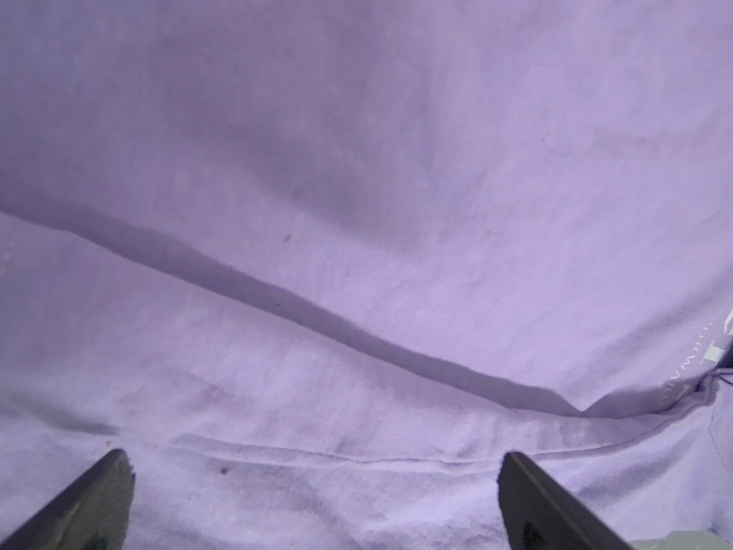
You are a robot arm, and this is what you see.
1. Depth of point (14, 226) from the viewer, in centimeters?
Approx. 7.3 centimeters.
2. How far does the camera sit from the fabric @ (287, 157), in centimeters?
Approx. 10.0 centimeters.
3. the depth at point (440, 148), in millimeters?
Approx. 122 millimeters.
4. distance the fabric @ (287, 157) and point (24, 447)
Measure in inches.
Approx. 4.1 inches.
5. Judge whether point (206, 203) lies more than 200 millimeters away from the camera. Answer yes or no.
No.
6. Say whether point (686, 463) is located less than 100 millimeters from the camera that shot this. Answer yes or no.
No.
